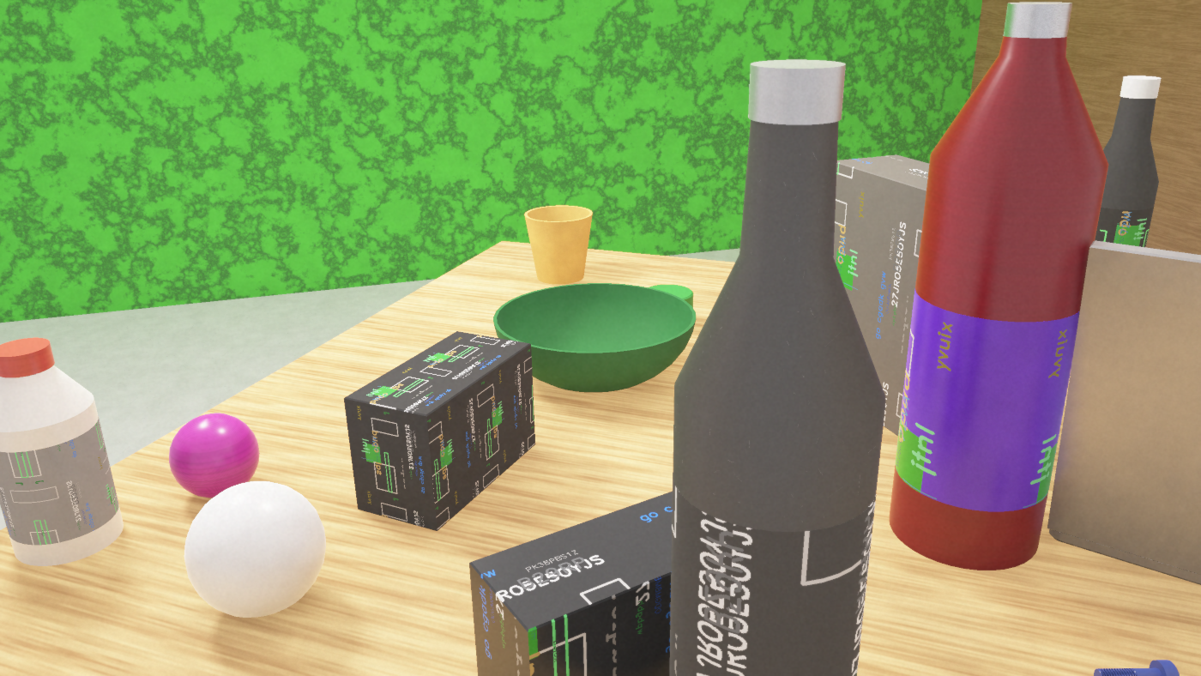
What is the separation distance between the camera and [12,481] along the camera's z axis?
0.544 meters

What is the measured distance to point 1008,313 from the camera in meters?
0.490

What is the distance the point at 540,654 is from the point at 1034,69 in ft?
1.212

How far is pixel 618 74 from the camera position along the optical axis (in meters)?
3.630

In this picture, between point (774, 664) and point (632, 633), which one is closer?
point (774, 664)

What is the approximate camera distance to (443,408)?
579 millimetres

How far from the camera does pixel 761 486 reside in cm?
31.6

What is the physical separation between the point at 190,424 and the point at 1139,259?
570mm

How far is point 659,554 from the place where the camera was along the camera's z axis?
443 millimetres

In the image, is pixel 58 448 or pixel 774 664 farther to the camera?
pixel 58 448

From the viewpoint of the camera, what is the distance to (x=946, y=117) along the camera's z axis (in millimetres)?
4114

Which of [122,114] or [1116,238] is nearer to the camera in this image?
[1116,238]

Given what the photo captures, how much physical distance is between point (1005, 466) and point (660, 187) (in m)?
3.393

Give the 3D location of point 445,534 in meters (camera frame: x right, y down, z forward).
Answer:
(-0.098, 0.124, 0.590)

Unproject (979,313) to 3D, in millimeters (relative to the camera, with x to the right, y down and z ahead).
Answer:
(201, -13, 496)

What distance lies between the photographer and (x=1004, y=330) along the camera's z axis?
19.45 inches

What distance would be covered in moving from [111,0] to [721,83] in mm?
2198
